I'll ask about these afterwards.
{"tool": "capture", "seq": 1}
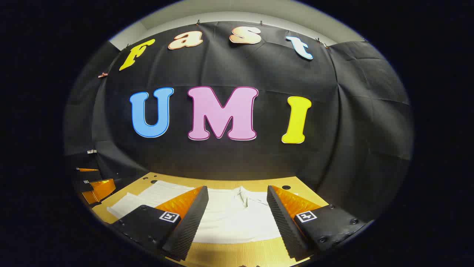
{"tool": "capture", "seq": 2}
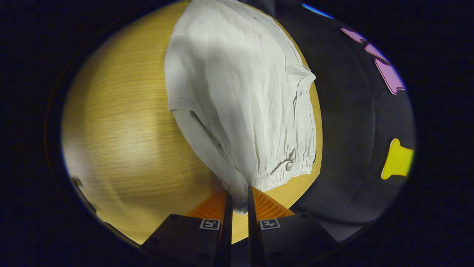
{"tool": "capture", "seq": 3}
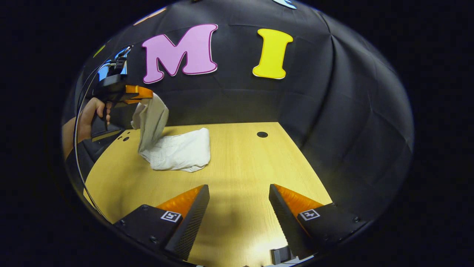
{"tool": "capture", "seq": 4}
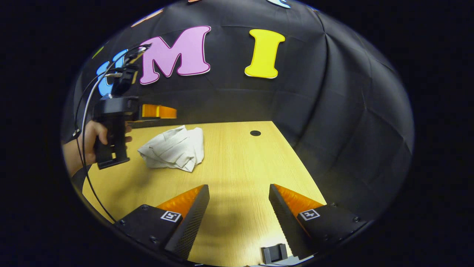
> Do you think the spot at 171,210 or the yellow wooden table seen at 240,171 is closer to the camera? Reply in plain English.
In this photo, of the spot at 171,210 and the yellow wooden table seen at 240,171, the one closer to the camera is the spot at 171,210.
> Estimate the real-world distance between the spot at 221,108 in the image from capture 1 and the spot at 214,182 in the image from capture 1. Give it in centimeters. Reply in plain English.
The Euclidean distance from the spot at 221,108 in the image from capture 1 to the spot at 214,182 in the image from capture 1 measures 49.5 centimetres.
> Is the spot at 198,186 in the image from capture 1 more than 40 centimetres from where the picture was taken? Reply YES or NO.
YES
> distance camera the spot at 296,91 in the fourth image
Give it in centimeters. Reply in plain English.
The spot at 296,91 in the fourth image sits 55.0 centimetres from the camera.
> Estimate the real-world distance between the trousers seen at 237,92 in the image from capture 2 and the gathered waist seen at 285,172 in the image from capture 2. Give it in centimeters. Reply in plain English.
Taking depth into account, the trousers seen at 237,92 in the image from capture 2 and the gathered waist seen at 285,172 in the image from capture 2 are 15.9 centimetres apart.
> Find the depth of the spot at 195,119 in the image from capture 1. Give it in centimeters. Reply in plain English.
The spot at 195,119 in the image from capture 1 appears at a camera distance of 57.1 centimetres.
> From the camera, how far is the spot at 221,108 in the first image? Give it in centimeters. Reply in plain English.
From where the picture was taken, the spot at 221,108 in the first image is about 56.6 centimetres away.
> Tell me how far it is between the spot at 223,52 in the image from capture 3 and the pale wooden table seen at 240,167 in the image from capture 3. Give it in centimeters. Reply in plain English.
As the crow flies, the spot at 223,52 in the image from capture 3 to the pale wooden table seen at 240,167 in the image from capture 3 is 53.0 centimetres.
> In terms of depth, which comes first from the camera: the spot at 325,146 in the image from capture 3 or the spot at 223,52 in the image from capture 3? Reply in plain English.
Looking at the spot at 325,146 in the image from capture 3 and the spot at 223,52 in the image from capture 3, what sits nearer the lens is the spot at 223,52 in the image from capture 3.
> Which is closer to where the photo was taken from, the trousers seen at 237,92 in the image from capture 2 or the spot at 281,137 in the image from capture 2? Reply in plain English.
In the depth comparison of the trousers seen at 237,92 in the image from capture 2 and the spot at 281,137 in the image from capture 2, the closer one is the trousers seen at 237,92 in the image from capture 2.
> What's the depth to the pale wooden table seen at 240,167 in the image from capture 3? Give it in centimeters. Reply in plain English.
The pale wooden table seen at 240,167 in the image from capture 3 is at a depth of 40.9 centimetres.
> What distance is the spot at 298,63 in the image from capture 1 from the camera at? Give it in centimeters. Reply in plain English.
Looking through the camera, the spot at 298,63 in the image from capture 1 is about 55.1 centimetres away.
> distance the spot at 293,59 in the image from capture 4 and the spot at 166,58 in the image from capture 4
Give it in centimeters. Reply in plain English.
Straight-line distance, the spot at 293,59 in the image from capture 4 to the spot at 166,58 in the image from capture 4: 59.4 centimetres.
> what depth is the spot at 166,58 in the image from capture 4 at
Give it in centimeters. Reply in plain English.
The distance from the camera to the spot at 166,58 in the image from capture 4 comes out to 34.8 centimetres.
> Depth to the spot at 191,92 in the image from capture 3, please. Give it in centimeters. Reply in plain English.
In camera coordinates, the spot at 191,92 in the image from capture 3 has a depth of 50.1 centimetres.
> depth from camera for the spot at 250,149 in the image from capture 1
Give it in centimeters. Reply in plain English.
Relative to the camera, the spot at 250,149 in the image from capture 1 sits at a depth of 65.3 centimetres.
